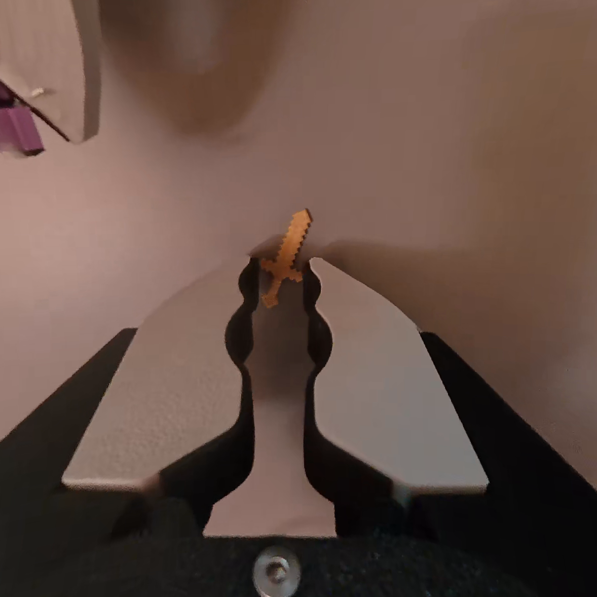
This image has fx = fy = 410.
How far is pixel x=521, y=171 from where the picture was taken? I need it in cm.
14.2 cm.
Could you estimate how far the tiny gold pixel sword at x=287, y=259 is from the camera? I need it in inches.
5.6 in.
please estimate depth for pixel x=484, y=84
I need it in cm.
13.3 cm.
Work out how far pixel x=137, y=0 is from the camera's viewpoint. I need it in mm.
119 mm.
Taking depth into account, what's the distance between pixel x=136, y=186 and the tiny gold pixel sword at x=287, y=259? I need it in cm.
5.7 cm.
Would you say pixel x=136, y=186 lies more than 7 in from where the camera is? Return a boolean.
False
